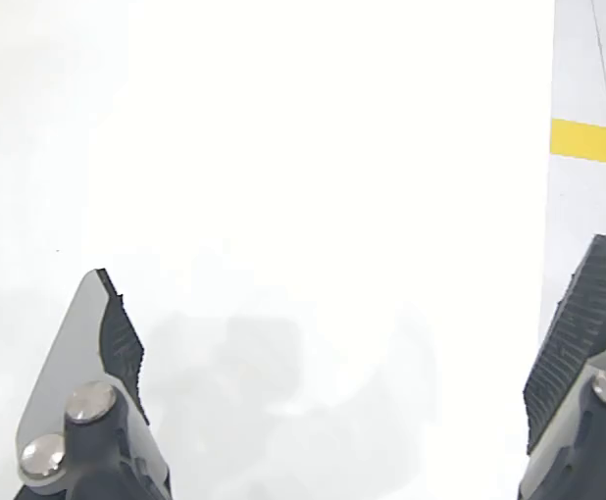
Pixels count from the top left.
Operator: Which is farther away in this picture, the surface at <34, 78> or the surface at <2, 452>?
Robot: the surface at <34, 78>
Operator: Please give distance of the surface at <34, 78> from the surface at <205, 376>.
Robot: roughly 192 mm
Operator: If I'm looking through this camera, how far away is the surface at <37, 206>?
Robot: roughly 248 mm
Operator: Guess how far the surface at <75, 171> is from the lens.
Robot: roughly 254 mm
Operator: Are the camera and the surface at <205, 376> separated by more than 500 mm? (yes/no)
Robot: no
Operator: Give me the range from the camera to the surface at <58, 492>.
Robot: roughly 85 mm
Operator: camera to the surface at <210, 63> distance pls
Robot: roughly 276 mm
